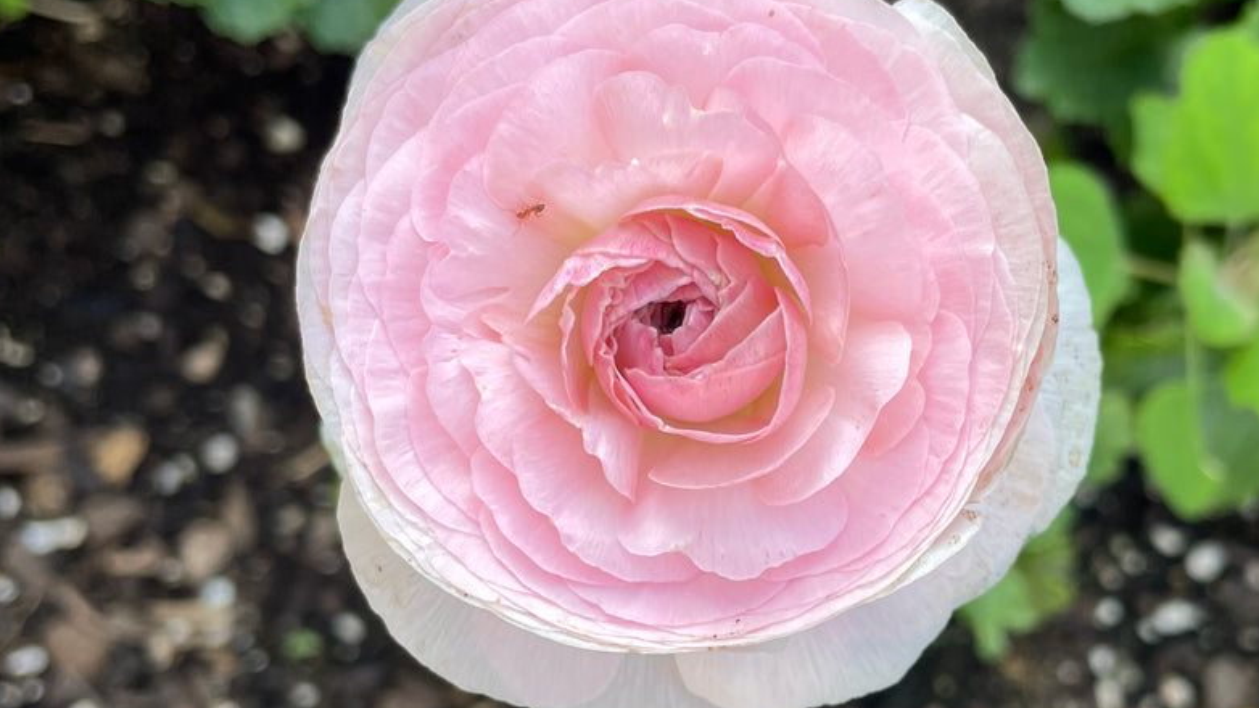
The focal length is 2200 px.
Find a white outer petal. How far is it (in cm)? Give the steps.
Position in the image: (755, 666)
Endpoints: (435, 673), (1076, 486)
Size in the image = sqrt((1076 - 435)^2 + (673 - 486)^2) = 668 px
Actual size: about 7.0 cm
Distance from the camera = focal length * actual size / size in the image = 2200 * 7.0 / 668 = 23.1 cm
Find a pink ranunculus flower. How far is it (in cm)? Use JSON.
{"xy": [683, 319], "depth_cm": 22.1}
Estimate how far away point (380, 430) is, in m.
0.212
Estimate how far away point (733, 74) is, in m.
0.208
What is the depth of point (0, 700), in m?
0.356
